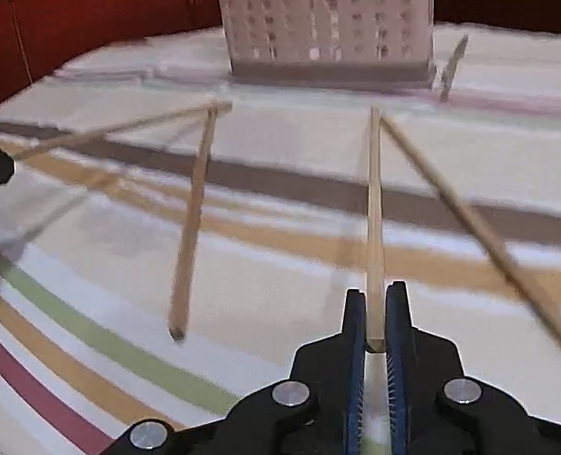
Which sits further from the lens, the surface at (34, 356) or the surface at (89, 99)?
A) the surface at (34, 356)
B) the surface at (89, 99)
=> B)
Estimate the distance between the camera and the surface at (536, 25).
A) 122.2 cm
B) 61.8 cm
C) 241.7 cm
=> B)
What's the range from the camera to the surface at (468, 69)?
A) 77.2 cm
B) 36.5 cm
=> B)
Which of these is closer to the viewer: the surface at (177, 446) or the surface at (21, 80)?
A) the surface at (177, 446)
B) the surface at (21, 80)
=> A)
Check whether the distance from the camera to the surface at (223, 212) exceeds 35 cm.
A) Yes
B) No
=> B)
